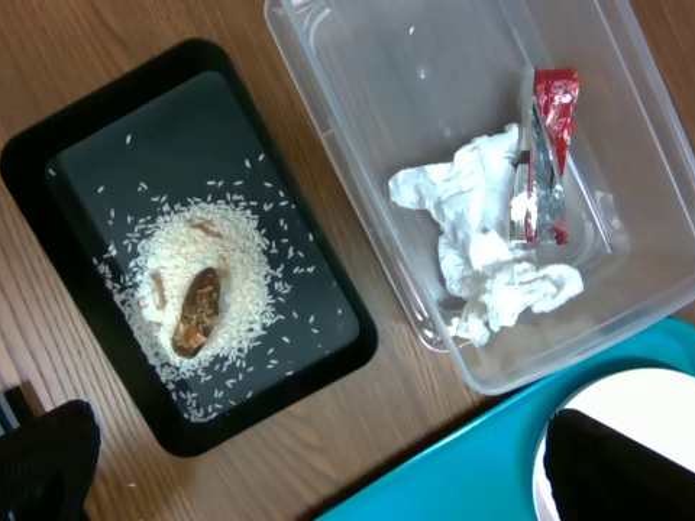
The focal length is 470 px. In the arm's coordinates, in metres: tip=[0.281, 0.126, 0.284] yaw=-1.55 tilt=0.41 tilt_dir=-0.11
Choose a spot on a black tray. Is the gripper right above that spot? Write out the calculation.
Black tray: pixel (323, 333)
Where the gripper would land: (302, 285)
Error right in the picture ≈ 0.017 m
Error up in the picture ≈ -0.039 m
Picture right, in the arm's axes = (cos(yaw), sin(yaw)) = (cos(-1.55), sin(-1.55)) = (0.021, -1.000)
Picture up, in the arm's axes = (-sin(yaw), cos(yaw)) = (1.000, 0.021)
Move = error right × picture right + error up × picture up = 0.017 × (0.021, -1.000) + (-0.039) × (1.000, 0.021) = (-0.039, -0.018) m
Goal = tip + move = (0.281, 0.126) + (-0.039, -0.018) = (0.242, 0.108) m
Length of the move = √((-0.039)² + (-0.018)²) = 0.043 m
Lined up (within 0.02 m)? 0.043 ≥ 0.02, so no
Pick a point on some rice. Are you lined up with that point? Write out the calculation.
Rice: pixel (238, 268)
Where the gripper would land: (302, 285)
Error right in the picture ≈ -0.052 m
Error up in the picture ≈ 0.014 m
Picture right, in the arm's axes = (cos(yaw), sin(yaw)) = (cos(-1.55), sin(-1.55)) = (0.021, -1.000)
Picture up, in the arm's axes = (-sin(yaw), cos(yaw)) = (1.000, 0.021)
Move = error right × picture right + error up × picture up = -0.052 × (0.021, -1.000) + 0.014 × (1.000, 0.021) = (0.013, 0.052) m
Goal = tip + move = (0.281, 0.126) + (0.013, 0.052) = (0.294, 0.178) m
Length of the move = √(0.013² + 0.052²) = 0.054 m
Lined up (within 0.02 m)? 0.054 ≥ 0.02, so no
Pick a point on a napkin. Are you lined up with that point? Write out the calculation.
Napkin: pixel (482, 246)
Where the gripper would land: (302, 285)
Error right in the picture ≈ 0.129 m
Error up in the picture ≈ 0.034 m
Picture right, in the arm's axes = (cos(yaw), sin(yaw)) = (cos(-1.55), sin(-1.55)) = (0.021, -1.000)
Picture up, in the arm's axes = (-sin(yaw), cos(yaw)) = (1.000, 0.021)
Move = error right × picture right + error up × picture up = 0.129 × (0.021, -1.000) + 0.034 × (1.000, 0.021) = (0.037, -0.128) m
Goal = tip + move = (0.281, 0.126) + (0.037, -0.128) = (0.318, -0.002) m
Length of the move = √(0.037² + (-0.128)²) = 0.133 m
Lined up (within 0.02 m)? 0.133 ≥ 0.02, so no
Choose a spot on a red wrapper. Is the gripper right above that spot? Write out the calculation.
Red wrapper: pixel (548, 145)
Where the gripper would land: (302, 285)
Error right in the picture ≈ 0.173 m
Error up in the picture ≈ 0.106 m
Picture right, in the arm's axes = (cos(yaw), sin(yaw)) = (cos(-1.55), sin(-1.55)) = (0.021, -1.000)
Picture up, in the arm's axes = (-sin(yaw), cos(yaw)) = (1.000, 0.021)
Move = error right × picture right + error up × picture up = 0.173 × (0.021, -1.000) + 0.106 × (1.000, 0.021) = (0.110, -0.171) m
Goal = tip + move = (0.281, 0.126) + (0.110, -0.171) = (0.391, -0.045) m
Length of the move = √(0.110² + (-0.171)²) = 0.203 m
Lined up (within 0.02 m)? 0.203 ≥ 0.02, so no
